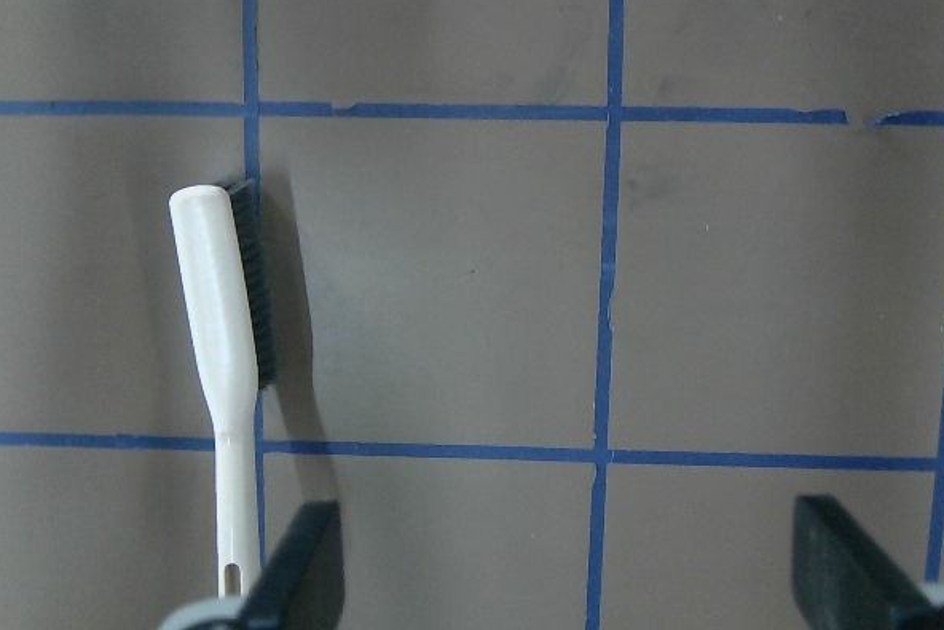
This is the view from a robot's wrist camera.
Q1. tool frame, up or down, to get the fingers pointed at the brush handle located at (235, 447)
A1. Down.

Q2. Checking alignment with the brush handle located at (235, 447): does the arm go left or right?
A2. Left.

